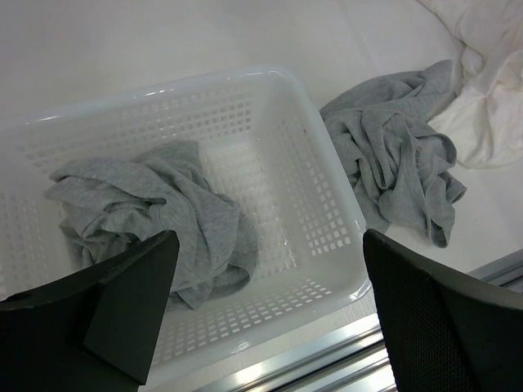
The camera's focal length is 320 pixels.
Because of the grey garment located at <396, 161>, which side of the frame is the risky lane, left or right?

Right.

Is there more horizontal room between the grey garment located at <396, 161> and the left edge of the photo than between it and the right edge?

Yes.

